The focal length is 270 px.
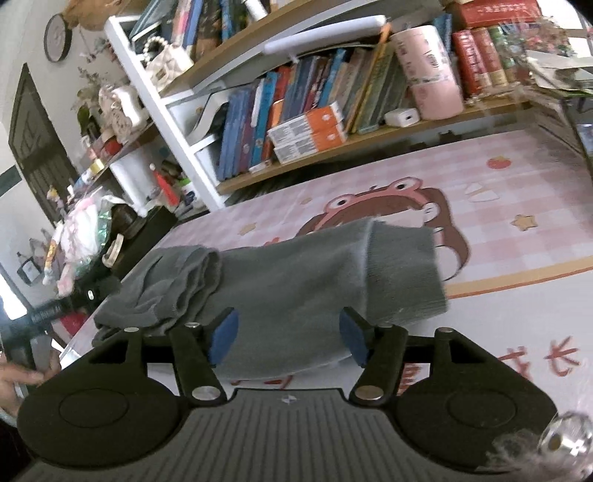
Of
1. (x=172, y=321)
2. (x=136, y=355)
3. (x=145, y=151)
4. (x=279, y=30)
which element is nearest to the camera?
(x=136, y=355)

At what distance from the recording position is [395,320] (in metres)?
0.161

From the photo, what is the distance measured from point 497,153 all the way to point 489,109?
12.3cm

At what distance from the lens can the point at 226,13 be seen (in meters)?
0.447

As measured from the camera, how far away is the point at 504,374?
1.99 inches

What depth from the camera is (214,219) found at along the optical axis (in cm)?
63.7

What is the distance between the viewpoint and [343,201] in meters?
0.395

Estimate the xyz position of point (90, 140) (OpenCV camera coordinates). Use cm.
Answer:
(-78.7, -42.8, 85.4)

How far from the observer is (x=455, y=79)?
0.352 meters

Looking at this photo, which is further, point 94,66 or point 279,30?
point 94,66

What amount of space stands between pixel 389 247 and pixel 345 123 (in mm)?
418

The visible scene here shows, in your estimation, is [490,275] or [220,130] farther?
[220,130]

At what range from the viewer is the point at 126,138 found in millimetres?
649

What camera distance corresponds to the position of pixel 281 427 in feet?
0.153

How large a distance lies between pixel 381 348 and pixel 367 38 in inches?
21.85

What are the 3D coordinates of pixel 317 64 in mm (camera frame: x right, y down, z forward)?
(62, -367, 471)

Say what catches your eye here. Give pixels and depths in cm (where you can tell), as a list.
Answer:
- black box [148,230]: 74.8 cm
- garment [315,267]

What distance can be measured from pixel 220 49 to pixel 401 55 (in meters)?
0.349
